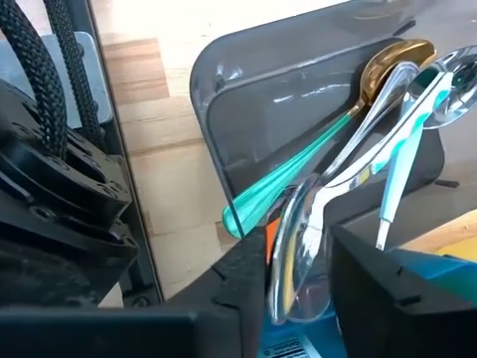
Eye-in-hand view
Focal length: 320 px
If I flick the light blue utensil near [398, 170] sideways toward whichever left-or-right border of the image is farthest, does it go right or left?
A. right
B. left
B
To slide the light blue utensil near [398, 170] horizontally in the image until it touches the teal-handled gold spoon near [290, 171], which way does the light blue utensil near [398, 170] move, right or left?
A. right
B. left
B
